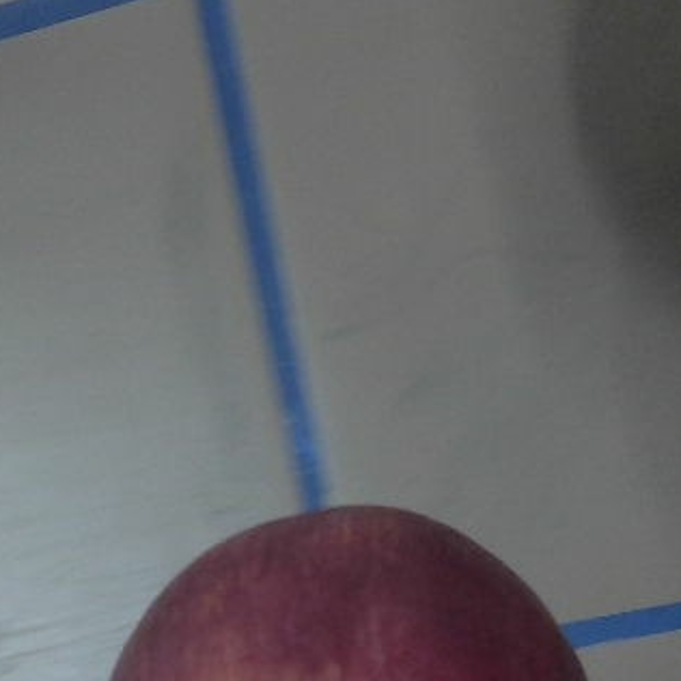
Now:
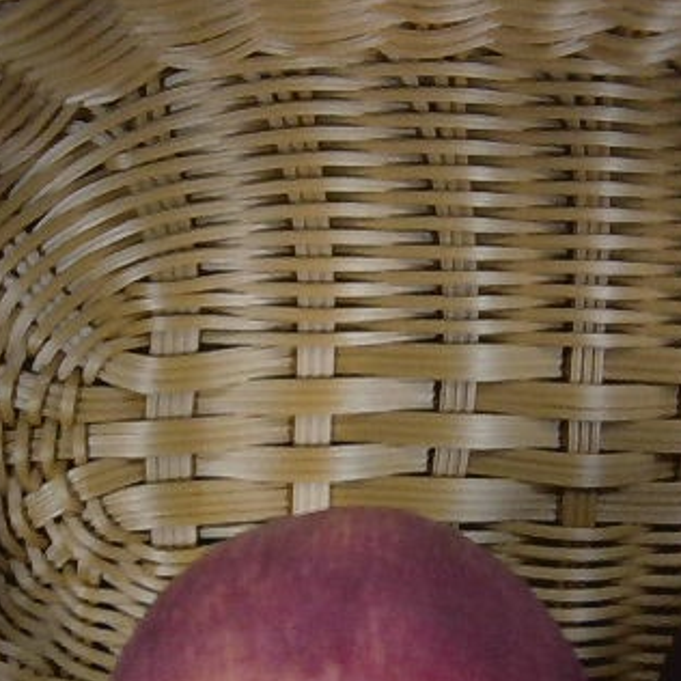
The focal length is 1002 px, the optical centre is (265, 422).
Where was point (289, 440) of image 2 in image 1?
out of view
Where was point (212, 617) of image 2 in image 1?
moved
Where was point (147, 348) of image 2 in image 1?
out of view
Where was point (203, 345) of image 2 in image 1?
out of view
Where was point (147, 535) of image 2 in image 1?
out of view
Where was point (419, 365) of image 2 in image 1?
out of view
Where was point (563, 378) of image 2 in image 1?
out of view
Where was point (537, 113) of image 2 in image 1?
out of view
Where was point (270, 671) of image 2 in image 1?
moved
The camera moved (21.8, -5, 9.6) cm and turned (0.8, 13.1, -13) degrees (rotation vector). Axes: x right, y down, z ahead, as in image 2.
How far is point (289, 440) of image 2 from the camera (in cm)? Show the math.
In image 1: out of view, so can't triangulate
Estimated depth ≈ 24.0 cm
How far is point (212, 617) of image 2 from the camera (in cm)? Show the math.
In image 1: it moved, so can't triangulate
Estimated depth ≈ 12.7 cm
